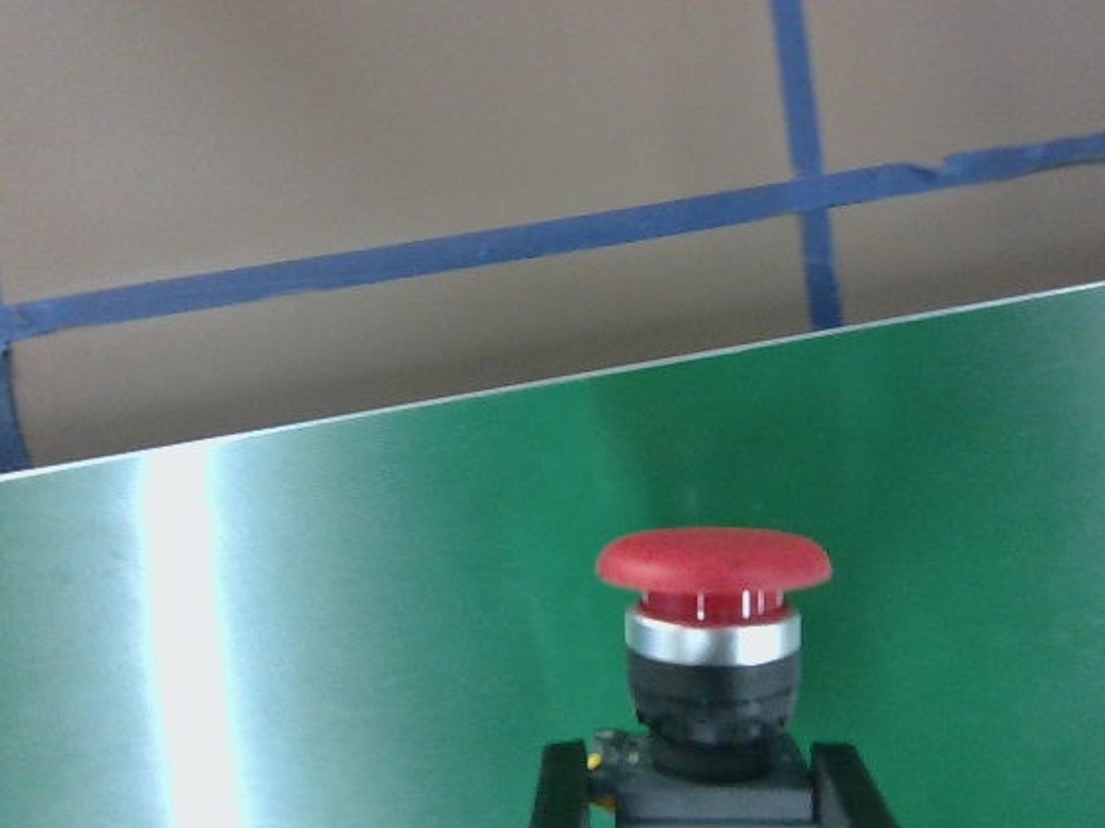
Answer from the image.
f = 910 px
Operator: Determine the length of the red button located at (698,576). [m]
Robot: Around 0.040 m long.
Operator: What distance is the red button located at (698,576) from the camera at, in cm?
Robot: Close to 15.1 cm.
